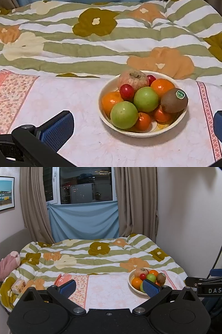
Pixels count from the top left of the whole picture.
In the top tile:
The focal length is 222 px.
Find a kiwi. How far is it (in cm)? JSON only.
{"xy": [173, 101], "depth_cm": 42.7}
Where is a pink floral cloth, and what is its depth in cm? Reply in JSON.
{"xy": [85, 145], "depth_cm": 41.2}
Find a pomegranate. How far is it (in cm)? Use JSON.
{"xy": [133, 80], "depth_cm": 47.7}
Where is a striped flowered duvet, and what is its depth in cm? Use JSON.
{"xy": [93, 44], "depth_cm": 104.1}
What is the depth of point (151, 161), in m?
0.386
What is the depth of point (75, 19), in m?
1.213
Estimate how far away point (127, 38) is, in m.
1.043
